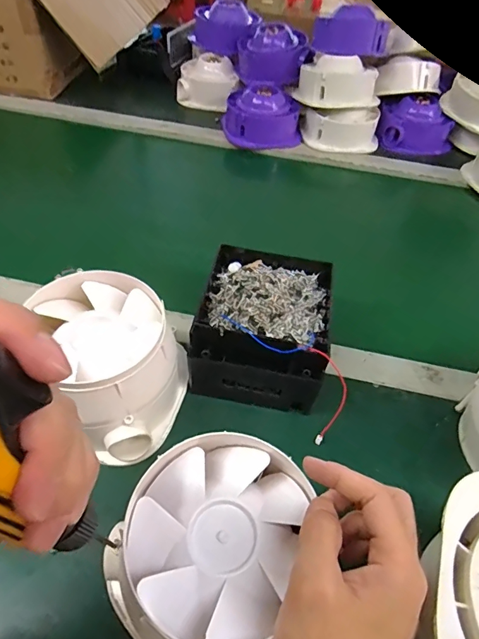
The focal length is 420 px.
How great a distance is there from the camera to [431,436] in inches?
14.91

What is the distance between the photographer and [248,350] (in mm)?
355

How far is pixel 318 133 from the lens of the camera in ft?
2.380

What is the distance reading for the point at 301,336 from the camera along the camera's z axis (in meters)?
0.374

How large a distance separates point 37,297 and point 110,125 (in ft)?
1.725

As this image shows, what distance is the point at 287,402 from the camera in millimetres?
378

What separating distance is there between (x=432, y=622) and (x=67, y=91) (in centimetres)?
91.1

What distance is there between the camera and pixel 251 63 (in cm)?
76.4

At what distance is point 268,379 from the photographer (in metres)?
0.366

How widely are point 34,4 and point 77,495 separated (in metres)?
0.801

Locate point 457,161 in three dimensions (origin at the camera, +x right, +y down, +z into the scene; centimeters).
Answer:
(40.6, -29.5, 78.2)

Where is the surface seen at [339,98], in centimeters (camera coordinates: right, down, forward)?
(16.4, -36.2, 68.7)

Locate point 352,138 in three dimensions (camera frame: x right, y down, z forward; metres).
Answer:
(0.200, -0.318, 0.738)

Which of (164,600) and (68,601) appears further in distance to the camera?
(68,601)

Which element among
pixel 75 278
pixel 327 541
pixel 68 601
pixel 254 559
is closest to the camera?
pixel 327 541

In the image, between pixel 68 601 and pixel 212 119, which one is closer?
pixel 68 601

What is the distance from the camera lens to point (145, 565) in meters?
0.243

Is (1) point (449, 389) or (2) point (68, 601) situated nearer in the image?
(2) point (68, 601)

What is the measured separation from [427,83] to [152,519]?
0.828m

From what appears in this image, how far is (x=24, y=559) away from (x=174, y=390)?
0.541 ft

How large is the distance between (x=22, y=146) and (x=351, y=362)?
66.2 centimetres

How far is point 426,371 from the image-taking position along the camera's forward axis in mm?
435

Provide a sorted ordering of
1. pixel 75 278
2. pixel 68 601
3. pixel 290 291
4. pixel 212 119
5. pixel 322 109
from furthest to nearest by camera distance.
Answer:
1. pixel 212 119
2. pixel 322 109
3. pixel 290 291
4. pixel 75 278
5. pixel 68 601
